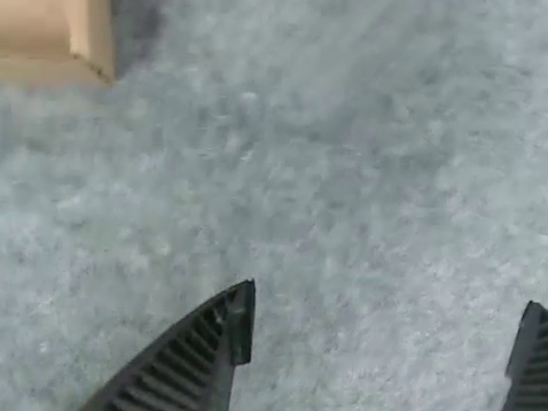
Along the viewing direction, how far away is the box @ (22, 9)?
8.1 inches.
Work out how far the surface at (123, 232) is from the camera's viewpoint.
8.5 inches.
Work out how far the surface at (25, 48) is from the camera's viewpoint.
8.2 inches.
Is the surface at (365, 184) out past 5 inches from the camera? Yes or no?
Yes.
